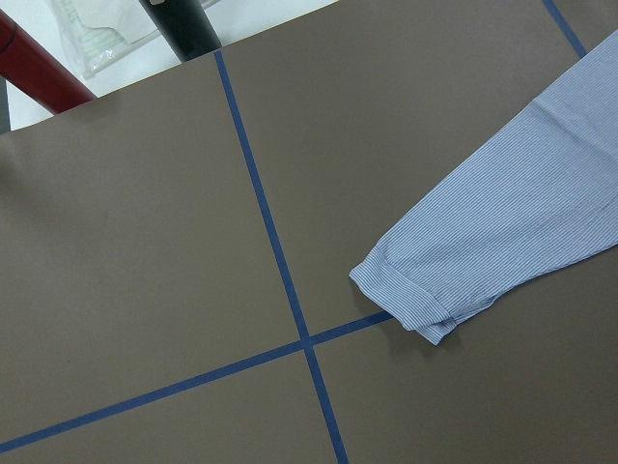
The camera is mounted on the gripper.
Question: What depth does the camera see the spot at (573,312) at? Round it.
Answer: 0.44 m

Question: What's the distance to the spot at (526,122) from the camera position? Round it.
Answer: 0.50 m

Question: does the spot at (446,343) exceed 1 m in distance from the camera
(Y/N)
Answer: N

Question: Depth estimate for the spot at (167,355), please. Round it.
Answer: 0.49 m

